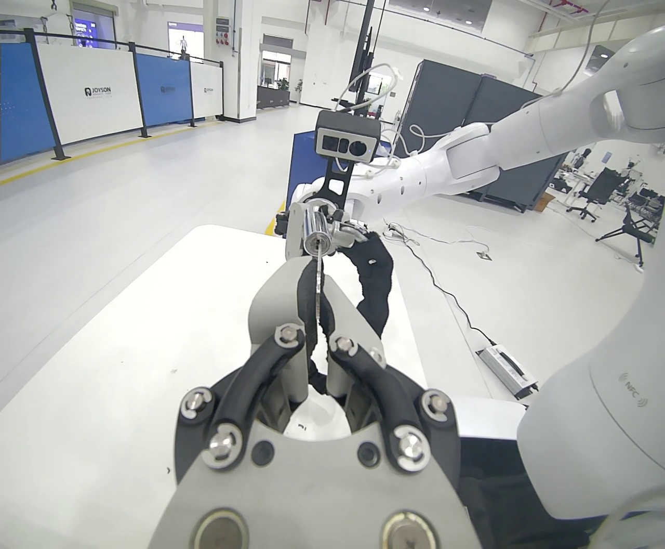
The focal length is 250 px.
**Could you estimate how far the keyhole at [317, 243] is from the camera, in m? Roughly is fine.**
0.16 metres.

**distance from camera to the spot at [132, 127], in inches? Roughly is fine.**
Depth: 128 inches.

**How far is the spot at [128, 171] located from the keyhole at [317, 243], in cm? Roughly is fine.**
They're about 320 centimetres apart.

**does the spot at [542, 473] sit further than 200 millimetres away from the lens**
yes

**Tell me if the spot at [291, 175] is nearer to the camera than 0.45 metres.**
no

